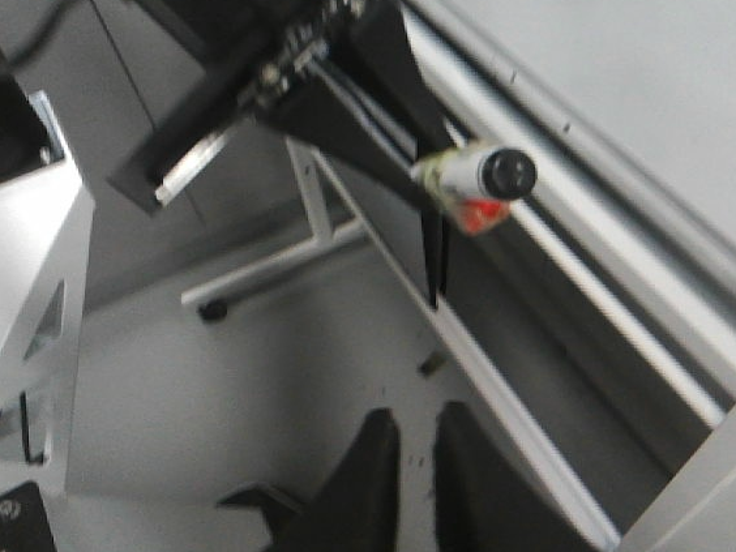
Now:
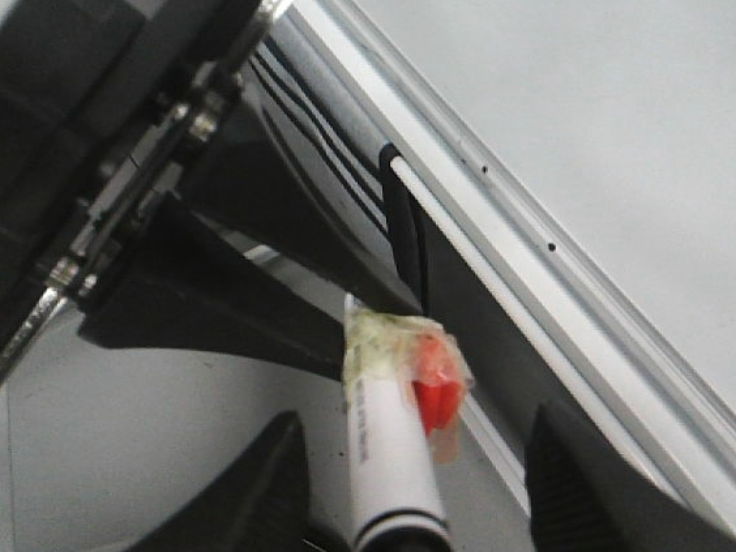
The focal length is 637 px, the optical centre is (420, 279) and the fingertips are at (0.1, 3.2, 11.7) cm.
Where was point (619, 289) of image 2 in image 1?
[620, 145]
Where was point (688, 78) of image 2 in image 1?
out of view
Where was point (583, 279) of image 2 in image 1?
[593, 148]
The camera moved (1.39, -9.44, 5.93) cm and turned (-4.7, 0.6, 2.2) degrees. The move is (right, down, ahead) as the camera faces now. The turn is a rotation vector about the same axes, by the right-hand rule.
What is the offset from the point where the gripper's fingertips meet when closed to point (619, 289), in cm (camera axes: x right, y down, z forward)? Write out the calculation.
Same point in image 1: (620, 145)
Lens distortion: small
Corrected for the turn = (620, 145) rotated by (4.7, -0.6, -2.2) degrees = (611, 82)
Disparity in y = 82 - 289 = -207 px
Pixels from centre = 82 - 279 = -197 px
Depth = (focal length × move down - pixels from centre × move ahead) / disparity = (637 × (-9.44) - (-197) × 5.93) / (-207) = (-6013.28 - (-1168.21)) / (-207) = -4845.07 / (-207) = 23.4 cm
Right of the camera = (x - centre x) × depth / focal length = (619 - 420) × 23.4 / 637 = 7.3 cm
Down from the camera = (y - centre y) × depth / focal length = (289 - 279) × 23.4 / 637 = 0.4 cm
Offset = (right, down, depth) - fingertips = (7.3, 0.4, 23.4) - (0.1, 3.2, 11.7) = (7.2, -2.8, 11.7) cm
Between the fingers? no
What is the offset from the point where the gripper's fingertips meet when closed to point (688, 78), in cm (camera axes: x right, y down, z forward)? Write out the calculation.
Same point in image 1: out of view, so can't triangulate
Depth ≈ 16.0 cm
Right of the camera = (x - centre x) × depth / focal length = (688 - 420) × 16.0 / 637 = 6.7 cm
Down from the camera = (y - centre y) × depth / focal length = (78 - 279) × 16.0 / 637 = -5.0 cm
Offset = (right, down, depth) - fingertips = (6.7, -5.0, 16.0) - (0.1, 3.2, 11.7) = (6.6, -8.2, 4.3) cm
Between the fingers? no
